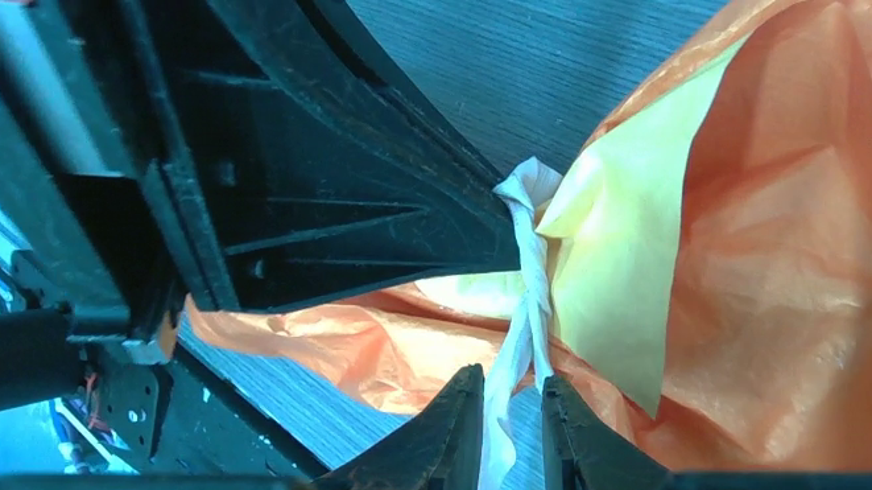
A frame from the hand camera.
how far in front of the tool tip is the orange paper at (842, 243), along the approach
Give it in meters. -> 0.022 m.
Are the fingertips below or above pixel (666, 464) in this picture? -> Above.
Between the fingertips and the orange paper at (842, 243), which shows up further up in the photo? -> The orange paper at (842, 243).
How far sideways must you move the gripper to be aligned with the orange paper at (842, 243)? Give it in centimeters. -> Right 8.2 cm.
